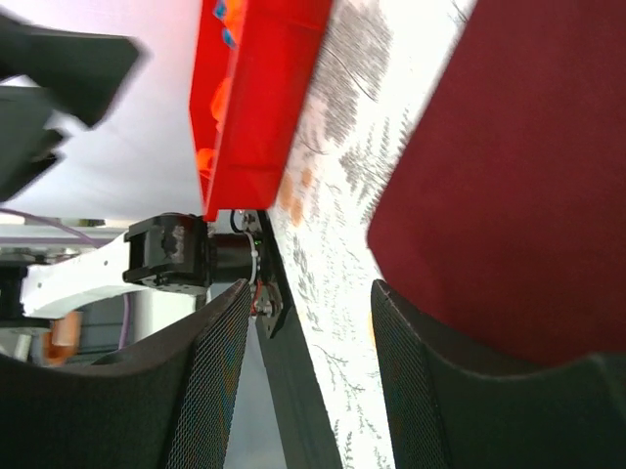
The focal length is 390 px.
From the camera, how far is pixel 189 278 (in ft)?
1.340

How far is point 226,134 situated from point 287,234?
0.119 metres

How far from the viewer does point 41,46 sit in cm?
21.7

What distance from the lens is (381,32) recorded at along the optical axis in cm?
25.6

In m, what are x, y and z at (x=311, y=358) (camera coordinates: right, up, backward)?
(-0.002, -0.107, -0.343)

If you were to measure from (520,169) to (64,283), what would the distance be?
0.493 meters

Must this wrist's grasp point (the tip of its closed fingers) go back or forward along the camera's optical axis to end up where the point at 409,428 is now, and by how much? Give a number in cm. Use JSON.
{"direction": "back", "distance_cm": 6.0}

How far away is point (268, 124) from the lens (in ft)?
1.219

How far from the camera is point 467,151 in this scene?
152 mm

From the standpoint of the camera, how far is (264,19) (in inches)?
11.83

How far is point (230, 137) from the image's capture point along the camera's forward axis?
0.362 meters

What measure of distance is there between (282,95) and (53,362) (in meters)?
2.610

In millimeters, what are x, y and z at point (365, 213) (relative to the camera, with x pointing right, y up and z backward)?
(36, 18, -270)

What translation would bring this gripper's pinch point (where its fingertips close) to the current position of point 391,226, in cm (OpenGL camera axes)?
(4.2, 2.6, -5.0)

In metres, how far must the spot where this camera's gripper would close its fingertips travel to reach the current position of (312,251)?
0.198

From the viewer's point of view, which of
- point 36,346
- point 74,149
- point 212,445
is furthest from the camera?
point 36,346

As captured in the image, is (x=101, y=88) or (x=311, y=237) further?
(x=311, y=237)

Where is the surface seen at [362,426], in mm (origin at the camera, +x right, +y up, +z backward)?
(34, -130, -264)

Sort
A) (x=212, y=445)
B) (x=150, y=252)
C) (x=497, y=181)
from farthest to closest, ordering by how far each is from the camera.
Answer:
(x=150, y=252) → (x=497, y=181) → (x=212, y=445)

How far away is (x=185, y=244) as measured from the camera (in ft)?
1.329

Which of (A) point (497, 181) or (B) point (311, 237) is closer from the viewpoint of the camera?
(A) point (497, 181)

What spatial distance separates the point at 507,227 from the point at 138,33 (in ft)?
1.927

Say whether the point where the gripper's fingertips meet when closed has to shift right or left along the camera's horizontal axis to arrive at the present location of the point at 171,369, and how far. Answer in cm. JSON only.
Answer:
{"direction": "left", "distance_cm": 2.4}

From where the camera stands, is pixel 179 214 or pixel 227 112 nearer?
pixel 227 112

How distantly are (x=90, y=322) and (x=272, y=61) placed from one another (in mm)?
2633

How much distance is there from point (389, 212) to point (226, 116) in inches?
8.14

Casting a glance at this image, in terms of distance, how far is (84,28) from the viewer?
0.516 metres
